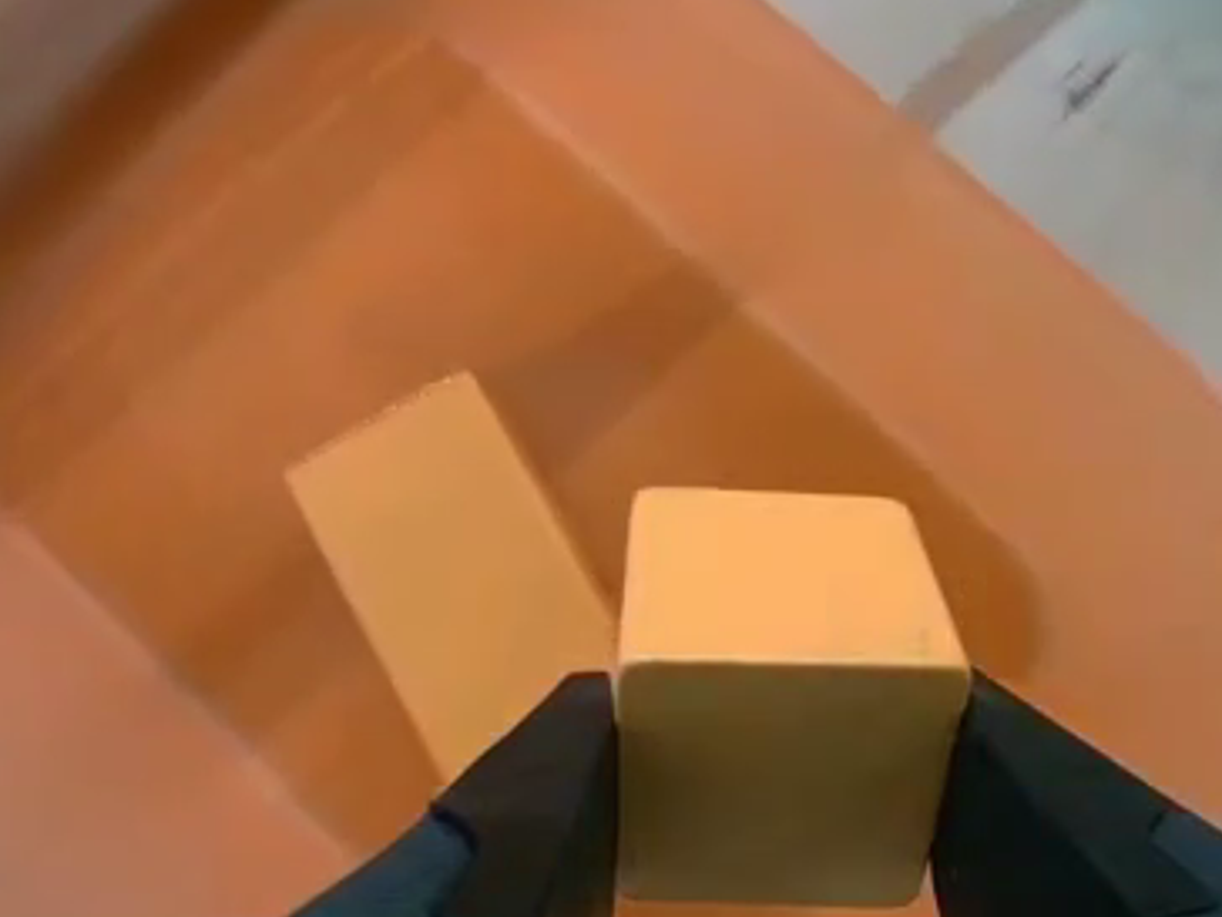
(1) What's the orange block's width? Roughly is fine. Write numbers in words.
Solution: Twenty-nine millimetres
(2) Between the translucent orange bin and the orange block, what's closest to the camera?
Solution: The orange block
